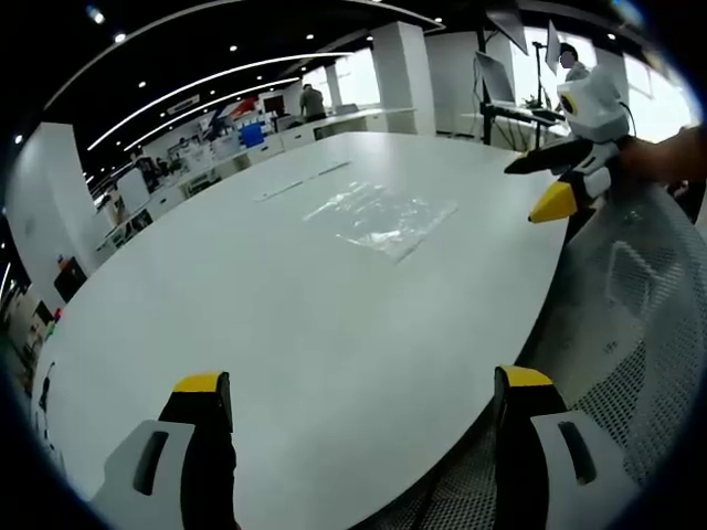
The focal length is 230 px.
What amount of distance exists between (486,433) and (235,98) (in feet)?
23.470

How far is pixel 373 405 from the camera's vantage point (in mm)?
151

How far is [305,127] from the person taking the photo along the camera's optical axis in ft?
7.726

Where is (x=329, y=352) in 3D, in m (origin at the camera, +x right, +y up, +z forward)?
(-0.027, -0.075, 0.194)

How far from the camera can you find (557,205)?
13.9 centimetres

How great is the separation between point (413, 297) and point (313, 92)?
4747 mm

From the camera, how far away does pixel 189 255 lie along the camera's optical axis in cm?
39.2

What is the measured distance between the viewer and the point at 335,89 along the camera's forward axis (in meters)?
4.762

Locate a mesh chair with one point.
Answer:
(641, 299)

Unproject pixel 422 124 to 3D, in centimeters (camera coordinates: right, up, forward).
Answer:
(121.6, 278.5, 387.6)

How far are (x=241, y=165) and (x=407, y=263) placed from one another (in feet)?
9.403

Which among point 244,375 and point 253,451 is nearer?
point 253,451

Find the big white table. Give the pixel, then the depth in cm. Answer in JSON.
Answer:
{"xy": [276, 299], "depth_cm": 25.5}

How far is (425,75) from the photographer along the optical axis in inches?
130.27

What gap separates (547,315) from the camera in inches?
7.09

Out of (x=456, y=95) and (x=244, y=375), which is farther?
(x=456, y=95)

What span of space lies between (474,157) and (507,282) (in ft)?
1.664

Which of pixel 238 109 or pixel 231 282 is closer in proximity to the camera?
pixel 231 282

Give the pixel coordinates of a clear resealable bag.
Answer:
(381,218)

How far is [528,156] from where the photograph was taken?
194mm
